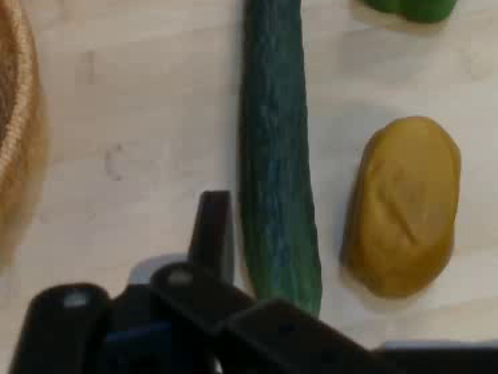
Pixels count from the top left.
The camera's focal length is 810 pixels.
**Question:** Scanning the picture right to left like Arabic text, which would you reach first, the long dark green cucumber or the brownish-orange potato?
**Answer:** the brownish-orange potato

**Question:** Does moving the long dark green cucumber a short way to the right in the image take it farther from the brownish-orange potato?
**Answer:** no

